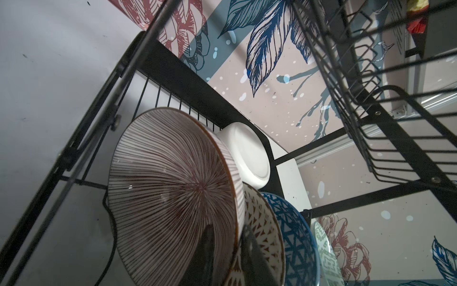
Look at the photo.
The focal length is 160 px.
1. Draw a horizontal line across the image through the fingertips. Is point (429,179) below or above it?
Above.
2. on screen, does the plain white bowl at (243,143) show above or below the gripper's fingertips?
Above.
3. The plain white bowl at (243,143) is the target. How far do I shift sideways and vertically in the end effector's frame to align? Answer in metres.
0.026 m right, then 0.022 m down.
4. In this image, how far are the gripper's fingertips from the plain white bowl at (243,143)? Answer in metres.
Roughly 0.151 m.
